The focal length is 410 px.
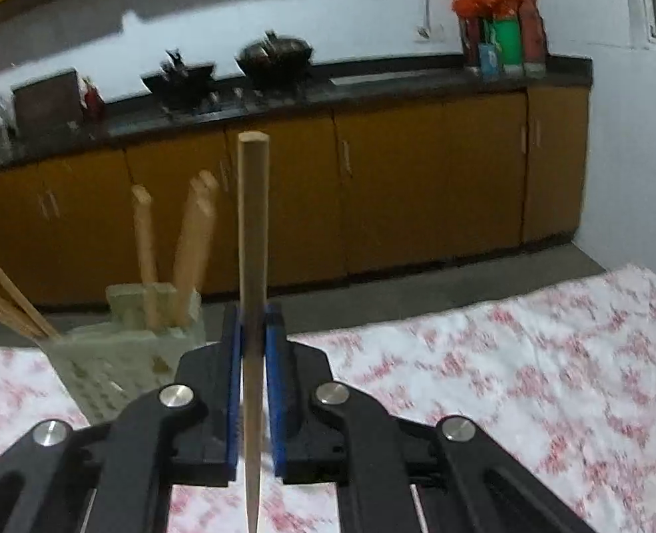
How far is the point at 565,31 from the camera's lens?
144.5cm

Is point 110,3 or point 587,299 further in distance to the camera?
point 110,3

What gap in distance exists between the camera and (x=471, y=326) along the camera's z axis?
1.559 feet

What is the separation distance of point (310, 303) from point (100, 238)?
2.908 feet

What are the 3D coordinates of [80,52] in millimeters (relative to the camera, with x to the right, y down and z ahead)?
(-1199, -1053, 1546)

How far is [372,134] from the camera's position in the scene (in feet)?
4.602

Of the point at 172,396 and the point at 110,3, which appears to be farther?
the point at 110,3

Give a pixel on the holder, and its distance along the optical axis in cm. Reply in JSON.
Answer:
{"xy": [120, 360], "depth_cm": 27.7}

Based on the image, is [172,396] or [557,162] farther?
[557,162]

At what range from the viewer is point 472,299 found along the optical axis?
1548 mm

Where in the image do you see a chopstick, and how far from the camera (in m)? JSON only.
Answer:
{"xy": [252, 235], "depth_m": 0.097}

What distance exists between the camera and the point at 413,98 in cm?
135.7

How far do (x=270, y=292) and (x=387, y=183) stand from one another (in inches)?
25.26

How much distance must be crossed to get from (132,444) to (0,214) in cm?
186.1

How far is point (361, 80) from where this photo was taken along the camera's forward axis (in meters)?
1.777

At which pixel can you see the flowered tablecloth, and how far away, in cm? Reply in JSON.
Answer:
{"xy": [553, 380], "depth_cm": 37.7}

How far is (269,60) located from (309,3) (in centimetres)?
52.4

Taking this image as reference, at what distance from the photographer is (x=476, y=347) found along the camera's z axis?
1.448 feet

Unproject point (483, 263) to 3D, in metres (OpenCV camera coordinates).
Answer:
(0.705, 0.000, 1.763)

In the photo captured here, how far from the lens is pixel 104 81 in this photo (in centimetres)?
163.8
